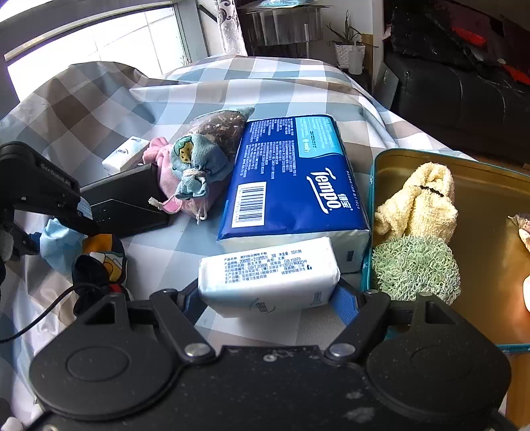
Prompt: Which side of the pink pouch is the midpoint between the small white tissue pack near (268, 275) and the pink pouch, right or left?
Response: right

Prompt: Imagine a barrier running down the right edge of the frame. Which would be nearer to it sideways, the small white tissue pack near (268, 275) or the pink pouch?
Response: the small white tissue pack

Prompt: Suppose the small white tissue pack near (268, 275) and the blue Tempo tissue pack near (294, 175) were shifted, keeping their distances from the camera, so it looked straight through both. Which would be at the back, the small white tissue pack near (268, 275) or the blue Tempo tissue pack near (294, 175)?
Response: the blue Tempo tissue pack

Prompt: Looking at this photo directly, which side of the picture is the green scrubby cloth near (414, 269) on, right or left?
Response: right

